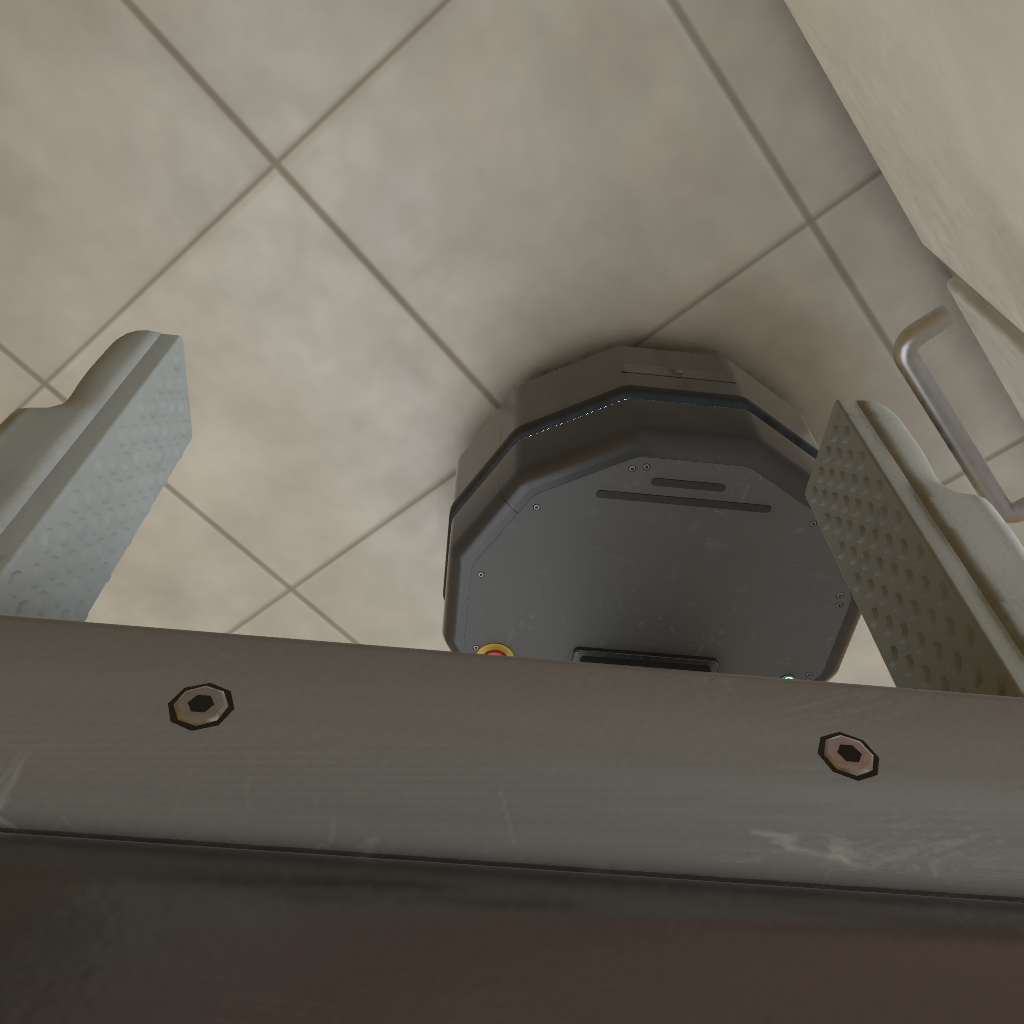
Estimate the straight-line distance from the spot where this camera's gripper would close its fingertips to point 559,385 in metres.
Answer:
0.992

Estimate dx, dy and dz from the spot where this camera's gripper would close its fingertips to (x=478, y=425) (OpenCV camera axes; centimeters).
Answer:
(-4.5, -10.2, 110.7)

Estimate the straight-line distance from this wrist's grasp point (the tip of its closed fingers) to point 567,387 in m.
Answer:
0.978

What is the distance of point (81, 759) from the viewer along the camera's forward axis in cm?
6.5

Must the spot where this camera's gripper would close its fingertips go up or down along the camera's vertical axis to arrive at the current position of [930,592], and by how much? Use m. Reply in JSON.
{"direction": "down", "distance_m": 0.027}

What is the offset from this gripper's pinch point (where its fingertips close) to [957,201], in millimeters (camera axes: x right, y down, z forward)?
(348, -226, 560)

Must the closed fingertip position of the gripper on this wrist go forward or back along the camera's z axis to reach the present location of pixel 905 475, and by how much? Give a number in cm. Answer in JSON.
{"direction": "back", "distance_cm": 2.4}

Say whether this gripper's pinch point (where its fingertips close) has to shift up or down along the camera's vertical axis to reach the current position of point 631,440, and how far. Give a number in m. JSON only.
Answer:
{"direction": "up", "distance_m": 0.060}

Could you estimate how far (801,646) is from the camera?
3.754ft

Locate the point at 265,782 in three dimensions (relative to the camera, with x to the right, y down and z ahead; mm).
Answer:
(-17, 19, 65)

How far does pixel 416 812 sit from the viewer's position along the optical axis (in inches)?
2.54

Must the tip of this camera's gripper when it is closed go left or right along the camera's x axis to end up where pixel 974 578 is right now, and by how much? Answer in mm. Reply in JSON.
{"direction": "right", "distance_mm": 60}

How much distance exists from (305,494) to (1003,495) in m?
0.928

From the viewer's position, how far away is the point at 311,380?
1233mm

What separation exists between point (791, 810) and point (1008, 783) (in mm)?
19

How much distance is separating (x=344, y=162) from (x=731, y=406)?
53.0 centimetres

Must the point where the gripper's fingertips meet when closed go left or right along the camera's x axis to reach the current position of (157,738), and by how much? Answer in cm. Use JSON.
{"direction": "left", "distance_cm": 2.5}

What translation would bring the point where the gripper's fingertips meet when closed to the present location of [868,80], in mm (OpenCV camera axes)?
(289, -332, 586)

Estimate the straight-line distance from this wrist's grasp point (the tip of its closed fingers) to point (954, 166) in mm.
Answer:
636

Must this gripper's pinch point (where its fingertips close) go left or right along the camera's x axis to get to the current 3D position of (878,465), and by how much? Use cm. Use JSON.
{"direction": "right", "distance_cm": 5.6}
